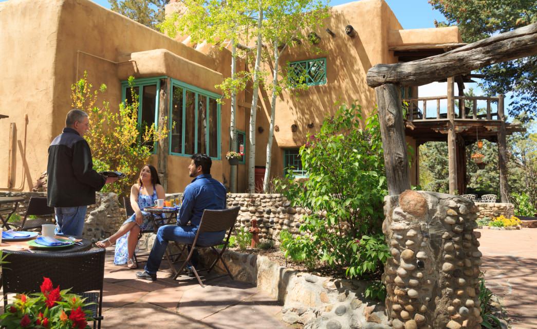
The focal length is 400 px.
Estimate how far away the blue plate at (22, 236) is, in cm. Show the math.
Edge pixels: (2, 235), (37, 235)
Real span ~ 27.7 cm
Apparent span = 37 - 2 = 35 px
Depth = focal length * real span / apparent span = 400 * 27.7 / 35 = 316.6 cm
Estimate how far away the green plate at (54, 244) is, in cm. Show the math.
Edge pixels: (28, 243), (75, 243)
Real span ~ 32.2 cm
Apparent span = 75 - 28 = 47 px
Depth = focal length * real span / apparent span = 400 * 32.2 / 47 = 274.0 cm
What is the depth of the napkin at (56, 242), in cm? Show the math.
Edge pixels: (34, 240), (73, 243)
Real span ~ 27.5 cm
Apparent span = sqrt((73 - 34)**2 + (243 - 240)**2) = 39 px
Depth = focal length * real span / apparent span = 400 * 27.5 / 39 = 282.1 cm
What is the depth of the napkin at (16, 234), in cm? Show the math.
Edge pixels: (2, 234), (30, 234)
Real span ~ 21.8 cm
Apparent span = 30 - 2 = 28 px
Depth = focal length * real span / apparent span = 400 * 21.8 / 28 = 311.4 cm
